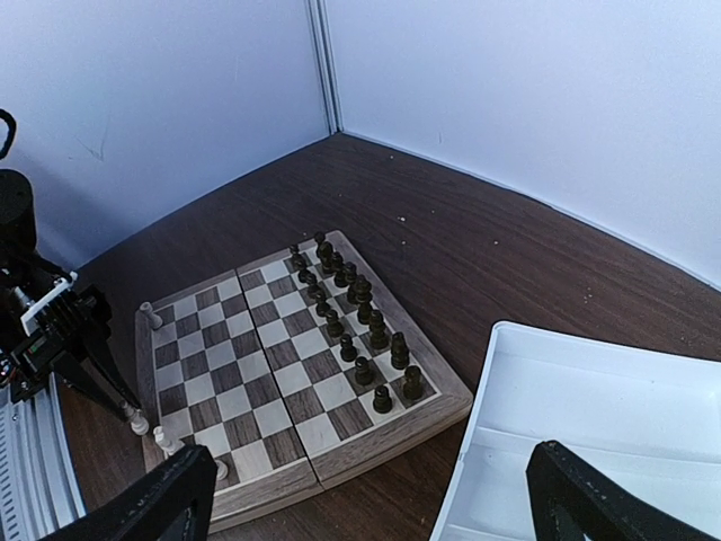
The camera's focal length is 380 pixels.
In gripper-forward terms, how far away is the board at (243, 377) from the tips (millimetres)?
204 millimetres
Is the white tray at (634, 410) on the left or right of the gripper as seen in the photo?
right
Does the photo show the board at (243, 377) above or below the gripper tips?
above
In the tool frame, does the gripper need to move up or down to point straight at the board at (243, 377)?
down
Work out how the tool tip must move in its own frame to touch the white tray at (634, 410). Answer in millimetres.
247 millimetres to the right / 145 millimetres down / 139 millimetres forward
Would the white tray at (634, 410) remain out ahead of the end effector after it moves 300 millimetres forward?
no
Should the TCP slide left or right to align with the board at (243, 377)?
left
